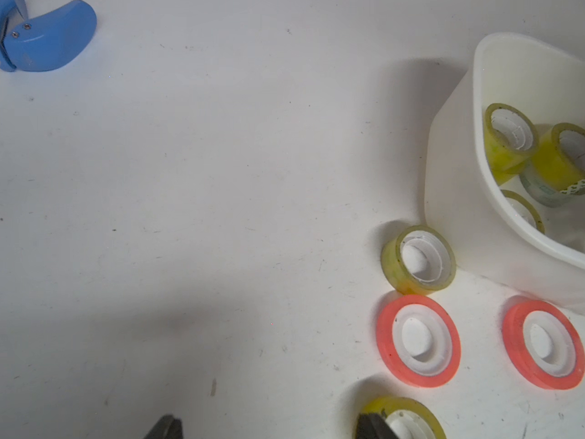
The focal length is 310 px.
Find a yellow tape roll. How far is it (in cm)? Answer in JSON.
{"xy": [418, 261], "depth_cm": 21.0}
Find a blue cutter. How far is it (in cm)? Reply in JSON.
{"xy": [35, 44], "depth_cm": 19.2}
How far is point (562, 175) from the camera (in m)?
0.23
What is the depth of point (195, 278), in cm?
18.0
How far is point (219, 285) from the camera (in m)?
0.18
